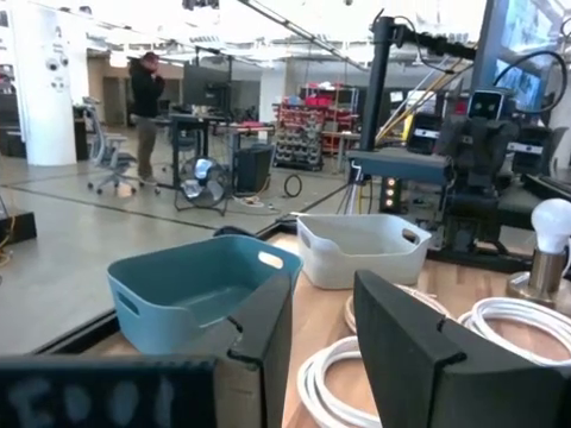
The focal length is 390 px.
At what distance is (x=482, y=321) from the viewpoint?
41.6 centimetres

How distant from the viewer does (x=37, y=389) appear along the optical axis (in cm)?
3.5

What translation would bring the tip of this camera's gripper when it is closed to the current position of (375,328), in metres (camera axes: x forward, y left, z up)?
(-0.025, -0.009, -0.005)

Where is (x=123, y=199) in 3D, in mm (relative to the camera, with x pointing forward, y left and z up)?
(3427, 1445, 132)

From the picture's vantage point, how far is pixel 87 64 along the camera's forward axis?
4654 mm

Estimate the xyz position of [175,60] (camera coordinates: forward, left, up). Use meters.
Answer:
(4.661, 1.330, 1.861)

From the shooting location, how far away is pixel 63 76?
4166mm

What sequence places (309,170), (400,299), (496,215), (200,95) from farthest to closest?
(309,170) → (200,95) → (496,215) → (400,299)

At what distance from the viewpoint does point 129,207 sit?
10.548 feet

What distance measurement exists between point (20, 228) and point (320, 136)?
3134 millimetres

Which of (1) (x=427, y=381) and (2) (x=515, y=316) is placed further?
(2) (x=515, y=316)

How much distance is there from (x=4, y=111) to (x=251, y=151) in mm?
2844

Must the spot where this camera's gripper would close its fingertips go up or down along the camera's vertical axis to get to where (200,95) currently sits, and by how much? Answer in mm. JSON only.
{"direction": "up", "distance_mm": 1235}

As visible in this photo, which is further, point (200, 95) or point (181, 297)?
point (200, 95)

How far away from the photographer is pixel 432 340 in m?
0.065

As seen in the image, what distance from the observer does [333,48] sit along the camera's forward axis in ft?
14.851

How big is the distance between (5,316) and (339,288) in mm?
1876

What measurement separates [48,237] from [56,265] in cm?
47.5

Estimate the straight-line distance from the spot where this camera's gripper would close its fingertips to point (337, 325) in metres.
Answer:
0.345

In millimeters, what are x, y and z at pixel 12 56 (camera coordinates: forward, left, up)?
(3886, 2764, 1596)

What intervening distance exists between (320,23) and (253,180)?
6.939ft

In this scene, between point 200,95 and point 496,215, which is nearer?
point 496,215

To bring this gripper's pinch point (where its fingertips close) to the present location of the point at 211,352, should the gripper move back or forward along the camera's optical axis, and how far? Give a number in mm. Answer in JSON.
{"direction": "back", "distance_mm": 48}

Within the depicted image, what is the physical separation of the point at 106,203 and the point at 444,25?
12.240 feet

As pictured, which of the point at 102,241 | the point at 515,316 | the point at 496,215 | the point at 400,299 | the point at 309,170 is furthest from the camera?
the point at 309,170

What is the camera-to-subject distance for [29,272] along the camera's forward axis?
2.131 metres

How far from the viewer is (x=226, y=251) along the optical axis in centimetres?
53.5
